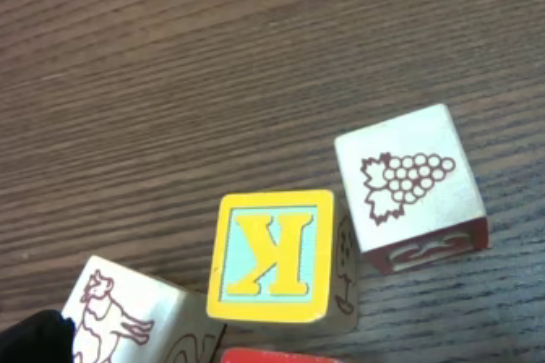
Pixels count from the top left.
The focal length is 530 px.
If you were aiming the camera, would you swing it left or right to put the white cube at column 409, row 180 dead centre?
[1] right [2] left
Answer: 1
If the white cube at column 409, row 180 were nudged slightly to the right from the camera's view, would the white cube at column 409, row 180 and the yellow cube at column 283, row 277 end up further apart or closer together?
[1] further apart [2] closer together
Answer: 1
